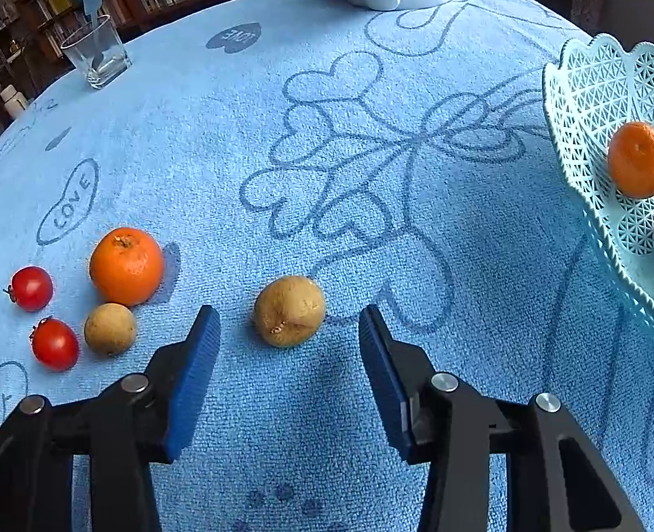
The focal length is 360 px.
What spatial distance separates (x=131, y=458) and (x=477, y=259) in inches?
5.56

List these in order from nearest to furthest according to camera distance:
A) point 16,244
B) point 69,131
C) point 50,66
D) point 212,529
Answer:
point 212,529, point 16,244, point 69,131, point 50,66

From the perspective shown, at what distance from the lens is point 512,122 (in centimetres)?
18.2

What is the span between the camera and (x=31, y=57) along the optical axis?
1351 mm

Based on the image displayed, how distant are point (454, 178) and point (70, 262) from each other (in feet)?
0.76

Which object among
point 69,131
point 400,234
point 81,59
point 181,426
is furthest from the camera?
point 81,59

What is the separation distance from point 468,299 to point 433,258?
0.079ft

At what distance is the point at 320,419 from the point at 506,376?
7.1 cm

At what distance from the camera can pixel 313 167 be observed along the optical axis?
190 millimetres

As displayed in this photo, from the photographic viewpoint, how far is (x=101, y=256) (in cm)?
14.4

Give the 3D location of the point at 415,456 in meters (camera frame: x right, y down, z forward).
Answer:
(0.020, 0.042, 0.069)

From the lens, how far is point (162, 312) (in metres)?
0.16

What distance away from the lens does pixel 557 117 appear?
0.427 ft

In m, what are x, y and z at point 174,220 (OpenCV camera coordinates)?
(-0.086, -0.025, 0.189)

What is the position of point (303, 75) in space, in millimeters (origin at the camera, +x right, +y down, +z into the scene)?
(-15, -139, 237)

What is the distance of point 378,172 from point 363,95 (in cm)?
7.0

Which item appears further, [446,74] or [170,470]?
[446,74]

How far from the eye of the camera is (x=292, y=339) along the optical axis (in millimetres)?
132

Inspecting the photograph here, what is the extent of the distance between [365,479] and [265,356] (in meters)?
0.06

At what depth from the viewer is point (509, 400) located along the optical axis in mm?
115

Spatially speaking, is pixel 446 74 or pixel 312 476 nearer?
pixel 312 476

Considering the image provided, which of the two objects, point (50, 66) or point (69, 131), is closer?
point (69, 131)

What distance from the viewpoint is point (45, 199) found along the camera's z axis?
22.7 centimetres
